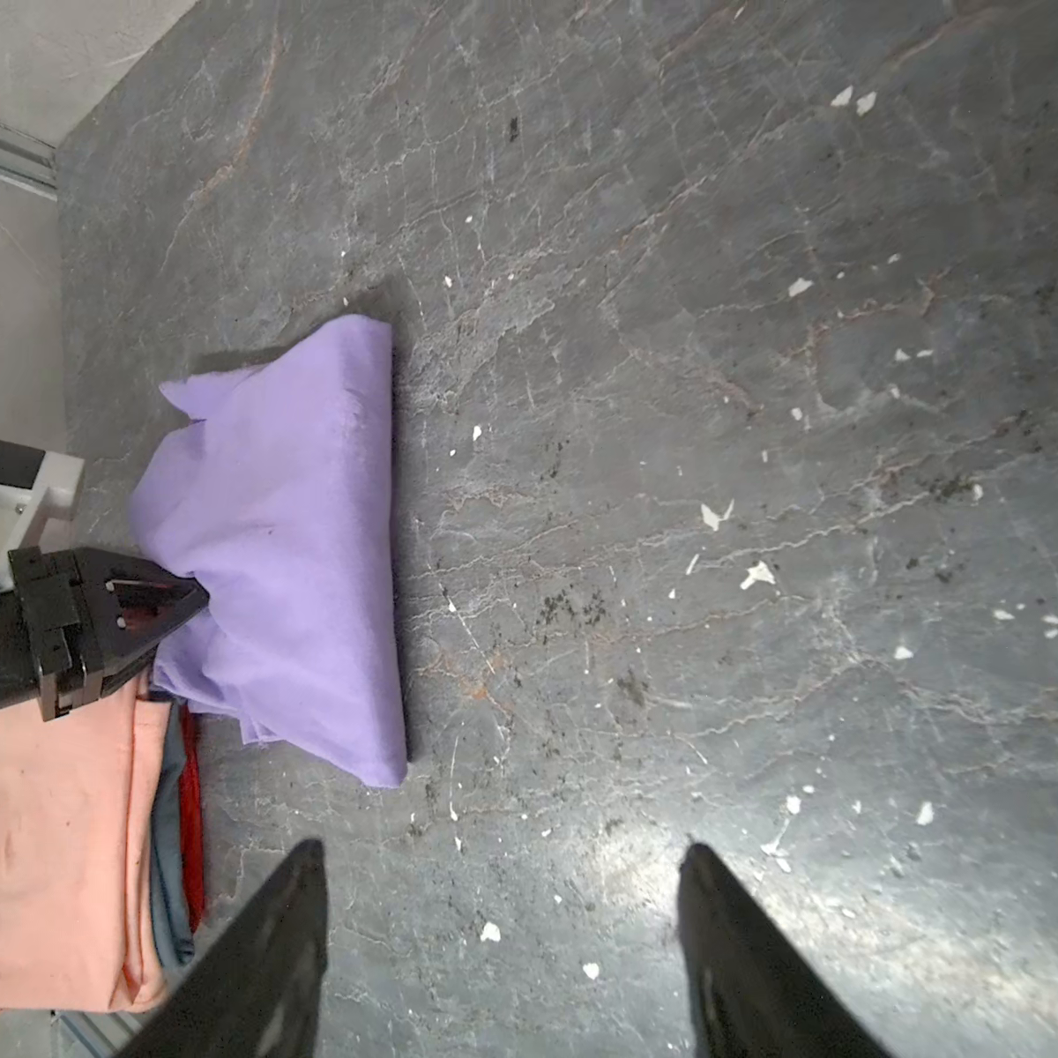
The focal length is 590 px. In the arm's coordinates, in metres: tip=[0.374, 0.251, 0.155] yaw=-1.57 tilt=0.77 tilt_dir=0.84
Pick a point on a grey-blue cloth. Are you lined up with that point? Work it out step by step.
Grey-blue cloth: at (167, 843)
Where the gripper would land if lowered straight down: (733, 687)
Offset right in the picture ≈ -0.352 m
Offset up in the picture ≈ -0.136 m
Picture right, in the arm's axes = (cos(yaw), sin(yaw)) = (cos(-1.57), sin(-1.57)) = (0.001, -1.000)
Picture up, in the arm's axes = (-sin(yaw), cos(yaw)) = (1.000, 0.001)
Move = offset right × picture right + offset up × picture up = -0.352 × (0.001, -1.000) + (-0.136) × (1.000, 0.001) = (-0.136, 0.352) m
Goal = tip + move = (0.374, 0.251) + (-0.136, 0.352) = (0.238, 0.603) m
Length of the move = √((-0.136)² + 0.352²) = 0.377 m
Lined up (within 0.02 m)? 0.377 ≥ 0.02, so no
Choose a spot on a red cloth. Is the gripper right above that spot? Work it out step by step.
Red cloth: at (190, 796)
Where the gripper would land if lowered straight down: (733, 687)
Offset right in the picture ≈ -0.366 m
Offset up in the picture ≈ -0.118 m
Picture right, in the arm's axes = (cos(yaw), sin(yaw)) = (cos(-1.57), sin(-1.57)) = (0.001, -1.000)
Picture up, in the arm's axes = (-sin(yaw), cos(yaw)) = (1.000, 0.001)
Move = offset right × picture right + offset up × picture up = -0.366 × (0.001, -1.000) + (-0.118) × (1.000, 0.001) = (-0.118, 0.366) m
Goal = tip + move = (0.374, 0.251) + (-0.118, 0.366) = (0.256, 0.617) m
Length of the move = √((-0.118)² + 0.366²) = 0.385 m
Lined up (within 0.02 m)? 0.385 ≥ 0.02, so no
